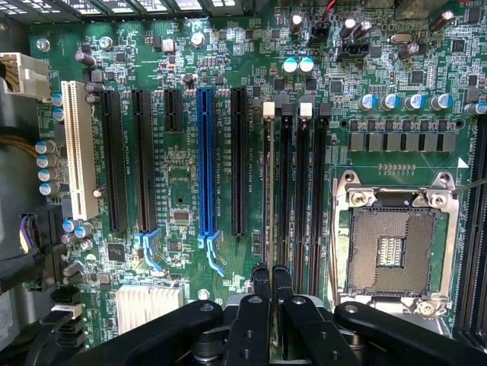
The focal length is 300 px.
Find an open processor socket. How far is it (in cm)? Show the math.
Pixel: (392, 248)
Opposite edges: (330, 242), (453, 248)
Span in pixels = √((453 − 330)² + (248 − 242)²) = 123 px
Actual span ≈ 7.6 cm
Distance from the camera = focal length × actual span ÷ span in pixels = 300 × 7.6 ÷ 123 = 18.5 cm
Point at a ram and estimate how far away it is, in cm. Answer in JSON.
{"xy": [268, 191], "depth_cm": 18.8}
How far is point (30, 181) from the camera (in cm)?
19.6
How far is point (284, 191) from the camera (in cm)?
18.8
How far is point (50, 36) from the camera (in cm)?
18.8
